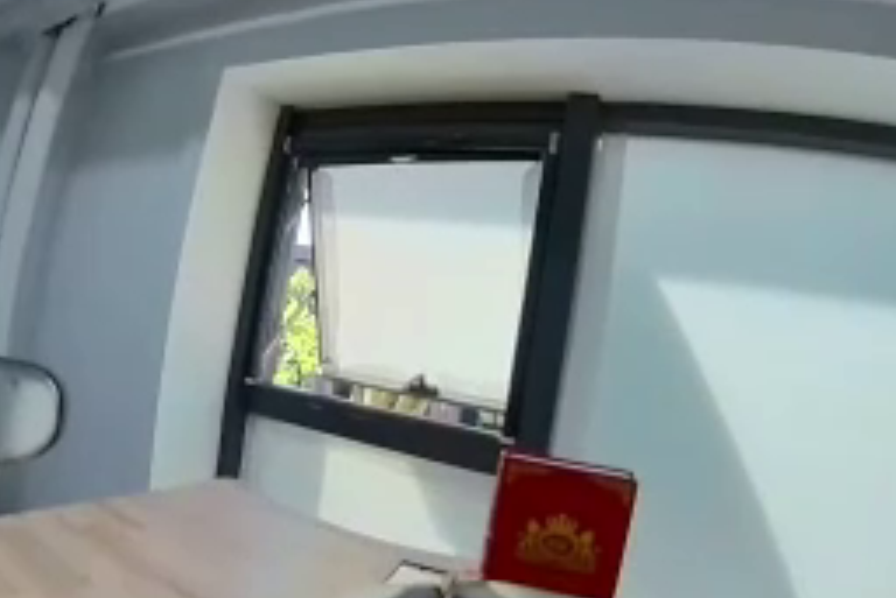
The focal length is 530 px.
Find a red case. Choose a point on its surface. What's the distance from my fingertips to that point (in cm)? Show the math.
Where the fingertips would meet: pixel (407, 570), depth ≈ 10.7 cm
Red case: pixel (554, 519), depth ≈ 62.2 cm
Ahead = object depth - fingertip depth = 62.2 - 10.7 = 51.5 cm
Right of the fingertips ≈ 14.8 cm
Down from the fingertips ≈ 19.0 cm
Total distance = sqrt(ahead^2 + right^2 + down^2) = sqrt(51.5^2 + 14.8^2 + 19.0^2) = 56.9 cm
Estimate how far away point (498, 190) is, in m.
1.457
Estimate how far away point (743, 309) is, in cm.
112.0
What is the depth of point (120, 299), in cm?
139.1
